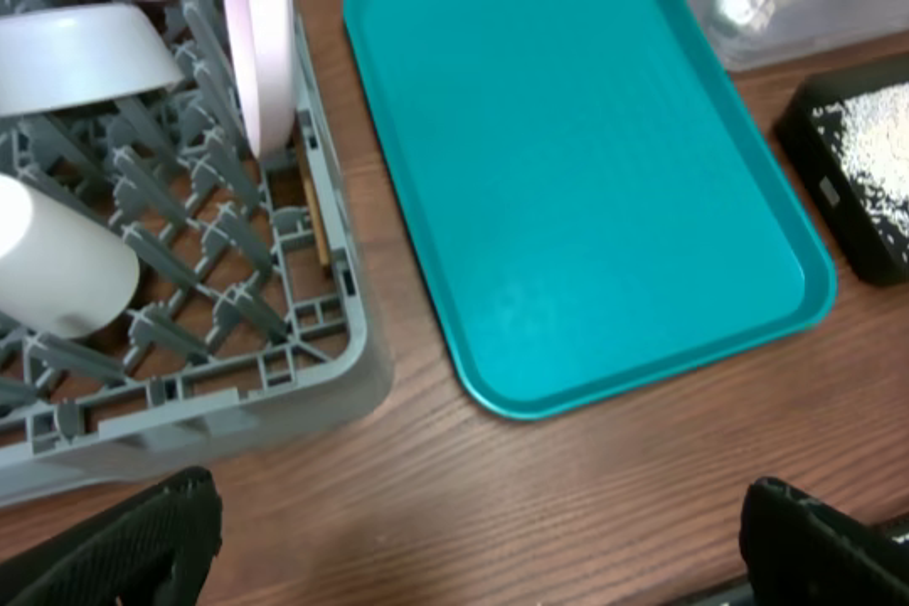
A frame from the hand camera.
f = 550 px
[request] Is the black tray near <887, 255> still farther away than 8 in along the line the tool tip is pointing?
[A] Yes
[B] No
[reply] A
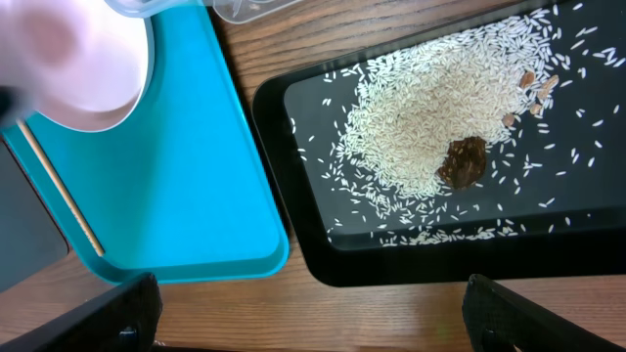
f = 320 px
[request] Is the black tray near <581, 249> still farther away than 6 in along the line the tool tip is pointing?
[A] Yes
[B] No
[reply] B
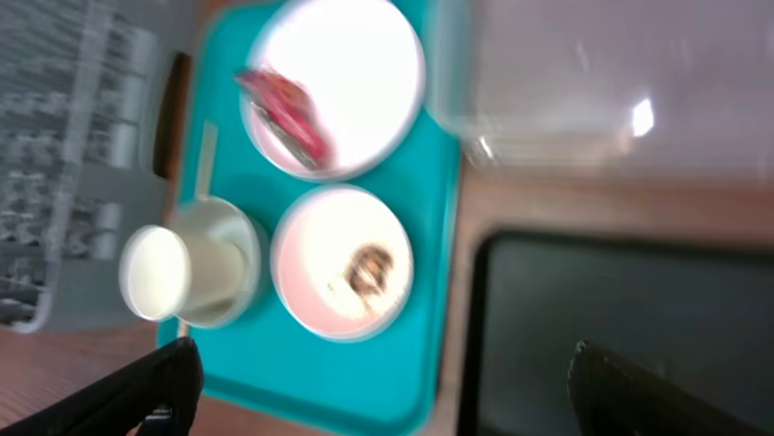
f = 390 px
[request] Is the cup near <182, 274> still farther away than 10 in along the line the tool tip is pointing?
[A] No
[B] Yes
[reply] A
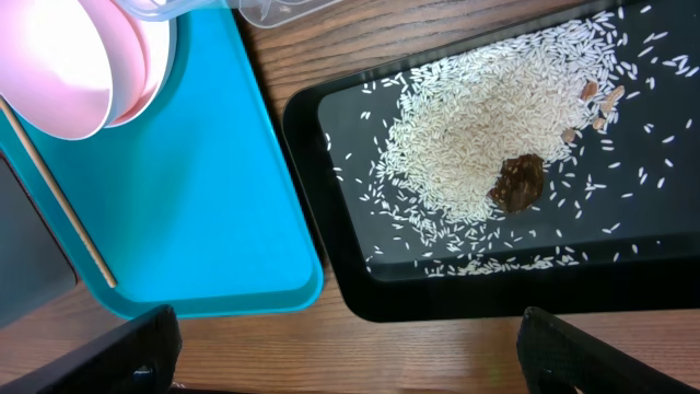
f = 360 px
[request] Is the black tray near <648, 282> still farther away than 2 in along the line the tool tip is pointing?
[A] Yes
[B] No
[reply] A
